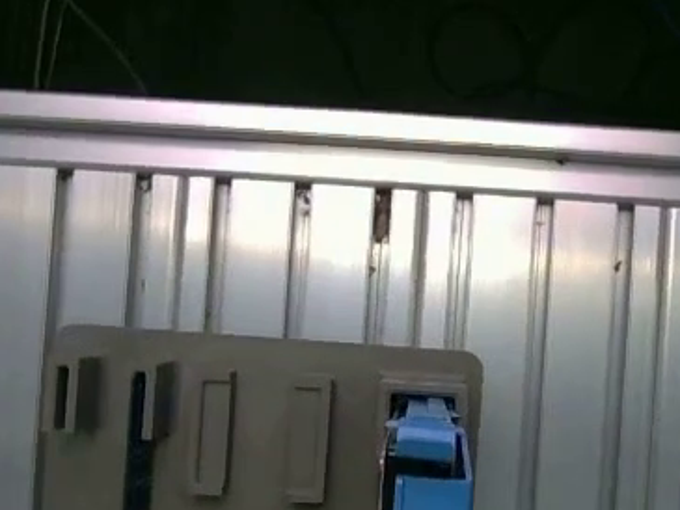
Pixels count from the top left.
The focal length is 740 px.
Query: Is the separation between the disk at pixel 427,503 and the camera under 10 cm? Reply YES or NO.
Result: NO
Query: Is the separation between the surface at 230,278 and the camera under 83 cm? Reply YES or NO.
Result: YES
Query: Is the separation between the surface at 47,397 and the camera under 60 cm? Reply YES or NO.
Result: YES
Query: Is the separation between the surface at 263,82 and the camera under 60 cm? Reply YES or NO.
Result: NO
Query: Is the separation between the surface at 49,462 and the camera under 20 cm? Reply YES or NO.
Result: NO
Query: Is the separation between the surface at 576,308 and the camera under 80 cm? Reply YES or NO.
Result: YES
